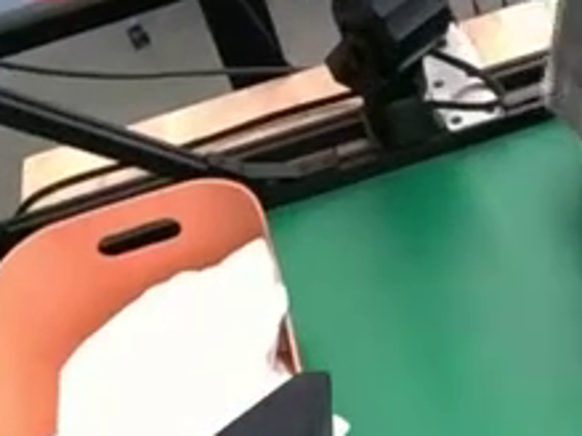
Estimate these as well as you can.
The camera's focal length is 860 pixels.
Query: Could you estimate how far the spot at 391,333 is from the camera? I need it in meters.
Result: Approx. 0.629 meters
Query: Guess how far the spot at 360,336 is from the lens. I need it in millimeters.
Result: Approx. 635 millimeters
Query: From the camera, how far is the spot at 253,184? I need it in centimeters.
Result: Approx. 74.5 centimeters
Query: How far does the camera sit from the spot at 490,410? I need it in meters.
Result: Approx. 0.561 meters
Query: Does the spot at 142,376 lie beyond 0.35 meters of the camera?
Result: Yes
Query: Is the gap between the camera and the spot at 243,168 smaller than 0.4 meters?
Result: No
